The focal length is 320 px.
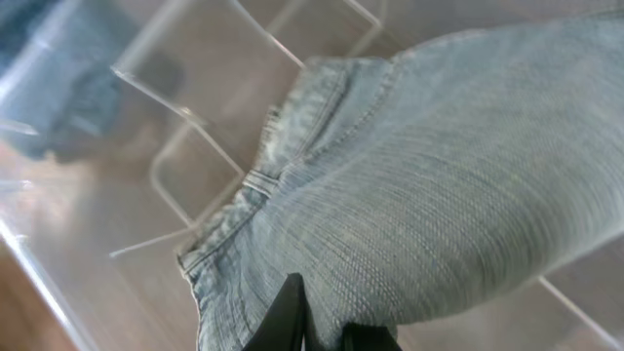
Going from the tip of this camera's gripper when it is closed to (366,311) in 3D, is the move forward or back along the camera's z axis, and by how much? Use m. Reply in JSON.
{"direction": "back", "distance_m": 0.028}

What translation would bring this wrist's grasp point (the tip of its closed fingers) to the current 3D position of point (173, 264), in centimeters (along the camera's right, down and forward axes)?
(-12.7, 4.9, 19.9)

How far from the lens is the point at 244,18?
30.3 centimetres

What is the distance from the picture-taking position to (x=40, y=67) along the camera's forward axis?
12.34 inches

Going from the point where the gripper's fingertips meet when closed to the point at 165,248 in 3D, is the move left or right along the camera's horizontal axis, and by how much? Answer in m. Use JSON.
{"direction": "left", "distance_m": 0.135}

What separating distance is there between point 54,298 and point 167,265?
0.449ft

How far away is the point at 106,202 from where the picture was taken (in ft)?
1.037

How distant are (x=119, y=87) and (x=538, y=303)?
418mm

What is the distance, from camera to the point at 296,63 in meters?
0.281

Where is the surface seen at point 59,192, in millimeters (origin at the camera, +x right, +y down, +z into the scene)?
(-262, 19, 330)

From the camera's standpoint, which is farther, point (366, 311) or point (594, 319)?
point (594, 319)

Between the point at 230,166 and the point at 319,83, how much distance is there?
10.8 centimetres

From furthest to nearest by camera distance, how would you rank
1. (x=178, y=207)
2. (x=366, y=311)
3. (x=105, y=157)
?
(x=105, y=157) → (x=178, y=207) → (x=366, y=311)

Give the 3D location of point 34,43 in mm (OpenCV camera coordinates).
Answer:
(-270, -129, 309)

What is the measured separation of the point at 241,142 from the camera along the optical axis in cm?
28.6

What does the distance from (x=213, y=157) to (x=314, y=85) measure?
11.4cm

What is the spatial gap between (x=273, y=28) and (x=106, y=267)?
283 mm

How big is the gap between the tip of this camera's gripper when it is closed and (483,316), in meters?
0.204

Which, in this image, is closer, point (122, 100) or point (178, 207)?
point (178, 207)

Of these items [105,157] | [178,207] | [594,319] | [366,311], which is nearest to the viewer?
[366,311]

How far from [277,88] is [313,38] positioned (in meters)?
0.055

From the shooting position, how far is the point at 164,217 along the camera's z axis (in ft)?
0.985

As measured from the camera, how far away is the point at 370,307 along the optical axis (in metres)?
0.068

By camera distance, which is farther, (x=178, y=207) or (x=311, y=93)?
(x=178, y=207)

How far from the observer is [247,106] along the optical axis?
290 mm

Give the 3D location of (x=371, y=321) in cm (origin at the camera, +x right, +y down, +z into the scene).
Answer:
(1.3, 3.0, 6.5)

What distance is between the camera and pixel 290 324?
6.5cm
